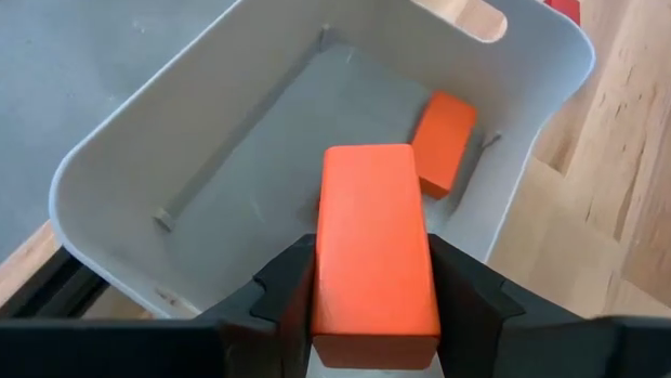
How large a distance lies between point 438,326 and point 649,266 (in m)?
0.213

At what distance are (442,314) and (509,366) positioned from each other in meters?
0.025

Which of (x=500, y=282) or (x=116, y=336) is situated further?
(x=500, y=282)

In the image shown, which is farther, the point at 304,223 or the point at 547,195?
the point at 547,195

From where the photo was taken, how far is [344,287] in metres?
0.087

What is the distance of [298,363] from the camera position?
0.075 meters

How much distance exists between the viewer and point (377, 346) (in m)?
0.085

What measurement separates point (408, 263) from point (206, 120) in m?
0.111

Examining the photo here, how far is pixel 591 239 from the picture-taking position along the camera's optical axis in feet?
0.691

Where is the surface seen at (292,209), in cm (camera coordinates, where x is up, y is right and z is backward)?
(-1.1, -2.2, -18.4)

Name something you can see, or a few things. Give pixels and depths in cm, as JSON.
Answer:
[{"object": "white tray", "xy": [120, 166], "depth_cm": 12.3}, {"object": "orange block", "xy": [375, 248], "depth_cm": 9.3}]

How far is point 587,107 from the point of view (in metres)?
0.251

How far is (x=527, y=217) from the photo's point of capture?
0.688 feet

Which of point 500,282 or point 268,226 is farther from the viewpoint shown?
point 268,226

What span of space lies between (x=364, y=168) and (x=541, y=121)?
0.358 feet

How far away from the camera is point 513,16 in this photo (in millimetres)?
168

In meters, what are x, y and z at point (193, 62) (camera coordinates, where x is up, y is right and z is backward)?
(0.046, -0.052, -0.127)

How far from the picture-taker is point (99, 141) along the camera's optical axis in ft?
0.358
